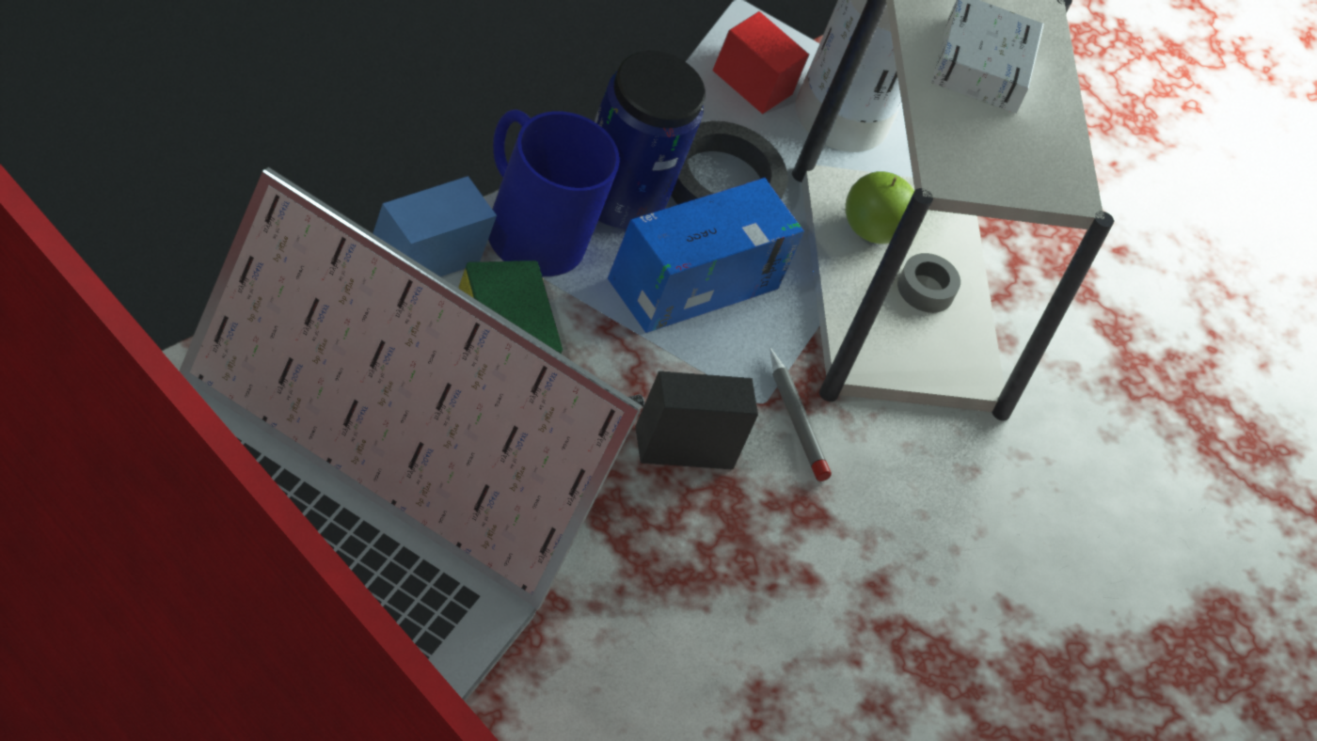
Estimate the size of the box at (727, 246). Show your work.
Physical size ≈ 16.4 cm
Opposite edges: (612, 284), (797, 223)
Size in pixels = √((797 - 612)² + (284 - 223)²) = 195 px
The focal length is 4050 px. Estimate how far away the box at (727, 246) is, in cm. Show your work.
Distance = focal length · physical size / size in pixels = 4050 · 16.4 / 195 = 340.6 cm
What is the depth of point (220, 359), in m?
3.21
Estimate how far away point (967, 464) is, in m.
3.41
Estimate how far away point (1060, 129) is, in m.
3.31
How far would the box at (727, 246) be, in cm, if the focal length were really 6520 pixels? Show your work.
Distance = focal length · physical size / size in pixels = 6520 · 16.4 / 195 = 548.3 cm
